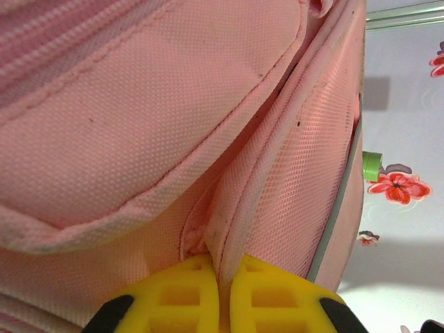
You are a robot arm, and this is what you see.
Checking: how far is the backpack at (139, 104) from the point at (140, 144)? (Unit: cm)
1.0
What depth does the camera see the backpack at (139, 104) at? (Unit: cm)
6.3
Please report the distance between the lens and the point at (173, 129). (Unit: cm)
6.7
How far away does the point at (237, 298) sit from the point where this was shot? (Unit: cm)
6.3
Depth reading at the point at (441, 97)? (Unit: cm)
55.6
Give me the depth of the point at (212, 114). (Unit: cm)
7.3
